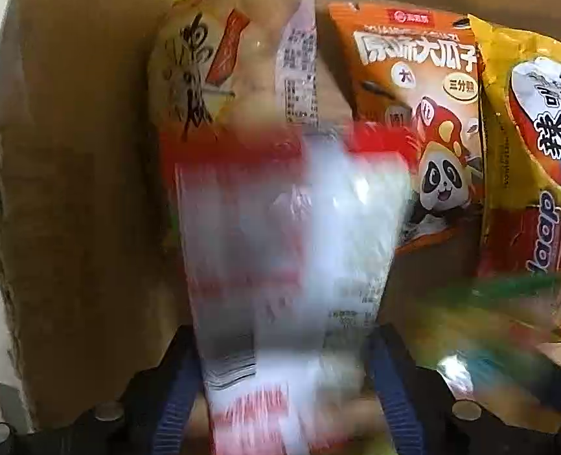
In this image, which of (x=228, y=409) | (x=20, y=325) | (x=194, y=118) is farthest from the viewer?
(x=194, y=118)

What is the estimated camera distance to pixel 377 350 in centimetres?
9.8

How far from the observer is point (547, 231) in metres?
0.158

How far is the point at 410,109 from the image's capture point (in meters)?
0.163

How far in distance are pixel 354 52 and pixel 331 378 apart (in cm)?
13.2

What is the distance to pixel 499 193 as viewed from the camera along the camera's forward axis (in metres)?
0.174

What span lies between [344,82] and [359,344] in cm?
11.8

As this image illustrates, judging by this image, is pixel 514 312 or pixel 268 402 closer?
pixel 268 402

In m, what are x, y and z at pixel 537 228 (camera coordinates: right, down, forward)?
(0.120, 0.000, 0.160)

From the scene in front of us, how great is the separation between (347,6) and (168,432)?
176 mm

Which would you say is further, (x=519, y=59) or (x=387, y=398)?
(x=519, y=59)

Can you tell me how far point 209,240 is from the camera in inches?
3.15

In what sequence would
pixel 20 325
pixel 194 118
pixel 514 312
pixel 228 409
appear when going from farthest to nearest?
pixel 514 312 > pixel 194 118 > pixel 228 409 > pixel 20 325

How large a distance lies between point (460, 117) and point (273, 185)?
130 mm

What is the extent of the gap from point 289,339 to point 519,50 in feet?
0.617

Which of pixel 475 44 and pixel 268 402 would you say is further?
pixel 475 44

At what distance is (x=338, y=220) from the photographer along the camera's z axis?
3.26 inches

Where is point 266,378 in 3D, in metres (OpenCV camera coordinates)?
(-0.004, 0.039, 0.098)

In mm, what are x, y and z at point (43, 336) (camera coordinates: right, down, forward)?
(-57, 26, 82)

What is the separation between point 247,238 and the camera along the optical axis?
0.081 m

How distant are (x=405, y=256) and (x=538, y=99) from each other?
10.2 cm

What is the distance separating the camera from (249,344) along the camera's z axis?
0.093 m

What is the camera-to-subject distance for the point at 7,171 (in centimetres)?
6.8
